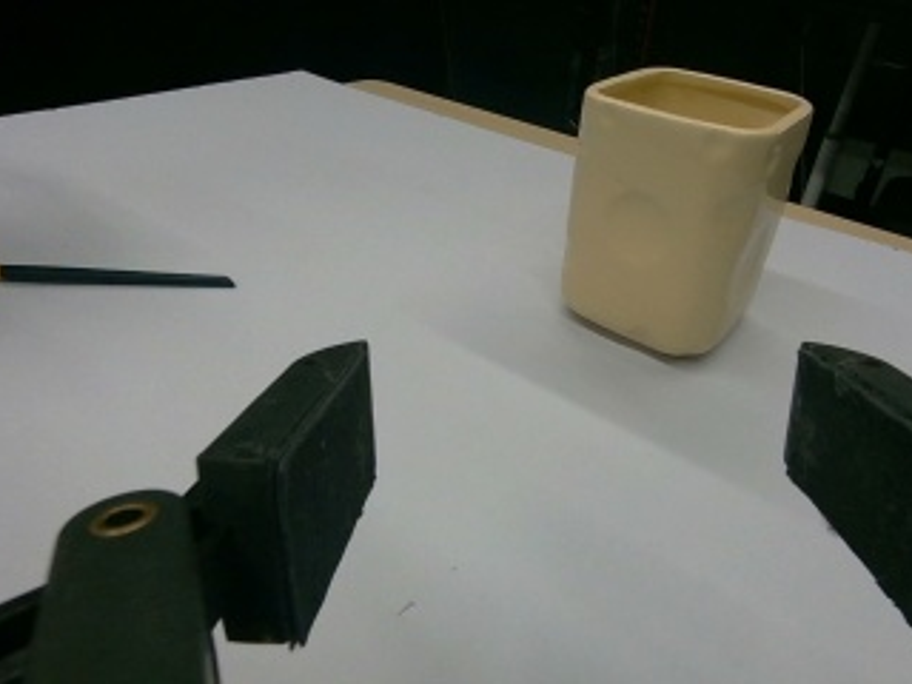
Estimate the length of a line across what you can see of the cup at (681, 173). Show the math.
Real size ≈ 13.3 cm
Opposite edges: (641, 345), (705, 76)
Apparent size = √((705 - 641)² + (345 - 76)²) = 277 px
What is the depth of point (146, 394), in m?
0.248
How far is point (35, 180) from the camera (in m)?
0.397
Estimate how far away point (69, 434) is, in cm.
22.7
